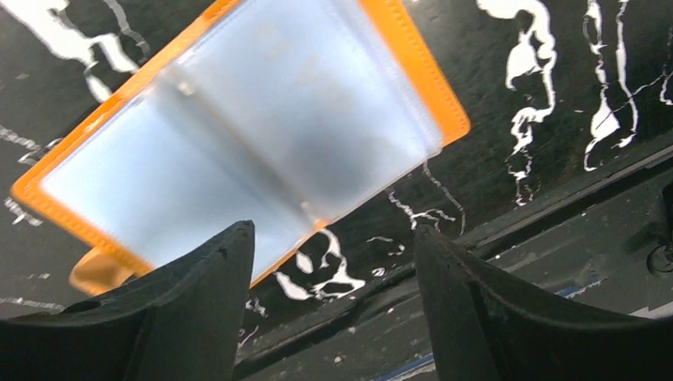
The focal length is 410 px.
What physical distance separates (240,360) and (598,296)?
24.0 centimetres

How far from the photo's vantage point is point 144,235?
17.3cm

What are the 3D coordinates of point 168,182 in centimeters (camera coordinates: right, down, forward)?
(-6.7, -0.3, 16.3)

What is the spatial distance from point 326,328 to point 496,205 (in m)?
0.12

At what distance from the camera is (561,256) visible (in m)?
0.25

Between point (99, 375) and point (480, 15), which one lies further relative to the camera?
point (480, 15)

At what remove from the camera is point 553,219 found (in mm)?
230

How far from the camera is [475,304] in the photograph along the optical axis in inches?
3.32

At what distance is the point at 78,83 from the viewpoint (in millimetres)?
147

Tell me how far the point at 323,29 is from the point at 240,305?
0.10 m

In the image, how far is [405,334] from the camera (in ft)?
0.87

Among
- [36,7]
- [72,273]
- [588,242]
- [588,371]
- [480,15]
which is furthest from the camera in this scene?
[588,242]

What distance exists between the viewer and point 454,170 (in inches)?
7.71

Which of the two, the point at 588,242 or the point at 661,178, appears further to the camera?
the point at 588,242

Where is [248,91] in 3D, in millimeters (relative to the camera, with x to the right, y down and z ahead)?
(-32, -36, 148)

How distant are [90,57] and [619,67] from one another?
0.717 feet

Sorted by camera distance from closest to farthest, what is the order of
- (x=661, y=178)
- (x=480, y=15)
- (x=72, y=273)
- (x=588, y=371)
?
(x=588, y=371) < (x=480, y=15) < (x=72, y=273) < (x=661, y=178)

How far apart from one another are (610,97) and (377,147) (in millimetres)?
116

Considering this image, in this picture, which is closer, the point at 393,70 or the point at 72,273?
the point at 393,70

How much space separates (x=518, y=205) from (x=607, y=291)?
11.8cm

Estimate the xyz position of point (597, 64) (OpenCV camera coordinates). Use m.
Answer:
(0.116, -0.056, 0.177)

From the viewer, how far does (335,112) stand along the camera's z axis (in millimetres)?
158

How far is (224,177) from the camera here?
0.545 ft
